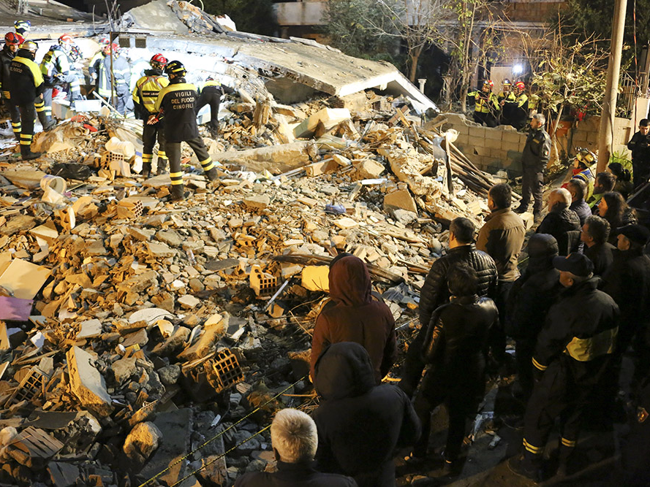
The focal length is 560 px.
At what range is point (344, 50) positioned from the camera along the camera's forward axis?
21913mm

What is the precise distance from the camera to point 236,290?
6018mm

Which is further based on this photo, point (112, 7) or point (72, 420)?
point (112, 7)

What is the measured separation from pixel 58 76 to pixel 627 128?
411 inches

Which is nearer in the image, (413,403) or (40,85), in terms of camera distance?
(413,403)

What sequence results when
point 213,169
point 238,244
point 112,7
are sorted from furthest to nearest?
point 112,7 > point 213,169 > point 238,244

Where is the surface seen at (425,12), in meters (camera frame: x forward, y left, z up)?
(20.16, -3.60, 8.31)

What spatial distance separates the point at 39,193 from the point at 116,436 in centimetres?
465

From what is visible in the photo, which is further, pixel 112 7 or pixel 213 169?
pixel 112 7

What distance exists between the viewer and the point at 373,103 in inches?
552

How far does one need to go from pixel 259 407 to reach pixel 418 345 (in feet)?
4.83

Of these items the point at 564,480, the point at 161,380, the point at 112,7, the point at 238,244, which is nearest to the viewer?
the point at 564,480

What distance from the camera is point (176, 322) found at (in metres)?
5.45

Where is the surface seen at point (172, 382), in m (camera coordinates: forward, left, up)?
(4.74, 1.28, -1.17)

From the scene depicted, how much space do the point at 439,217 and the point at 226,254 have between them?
3.43m

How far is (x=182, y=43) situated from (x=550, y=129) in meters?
8.57

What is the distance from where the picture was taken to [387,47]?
21.9m

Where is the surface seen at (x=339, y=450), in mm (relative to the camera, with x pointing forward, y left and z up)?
(2493, -65, -919)

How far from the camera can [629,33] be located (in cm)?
1473

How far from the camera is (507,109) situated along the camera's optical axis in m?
12.7

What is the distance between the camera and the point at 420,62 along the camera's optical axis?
21.7 meters

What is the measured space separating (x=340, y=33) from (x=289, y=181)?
1487 centimetres

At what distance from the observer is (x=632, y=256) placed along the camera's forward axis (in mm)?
4323
